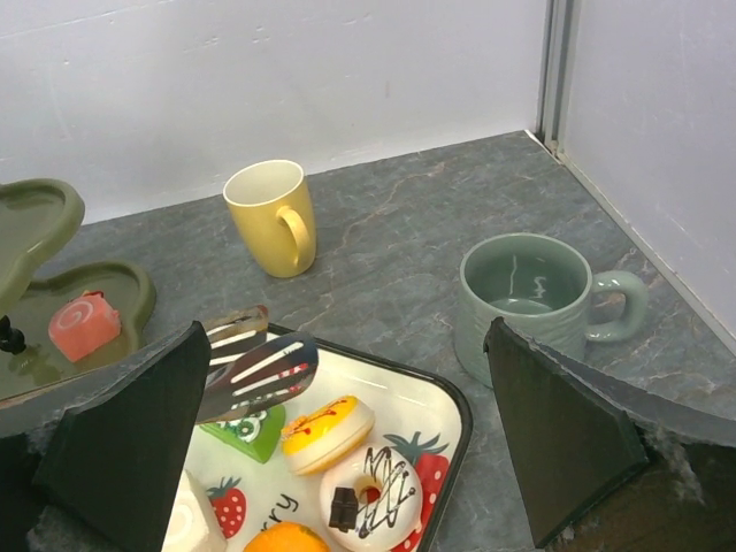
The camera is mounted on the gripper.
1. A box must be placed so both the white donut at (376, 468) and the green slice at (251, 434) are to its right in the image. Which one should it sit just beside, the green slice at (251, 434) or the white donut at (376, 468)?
The green slice.
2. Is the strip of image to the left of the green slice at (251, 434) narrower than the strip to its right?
Yes.
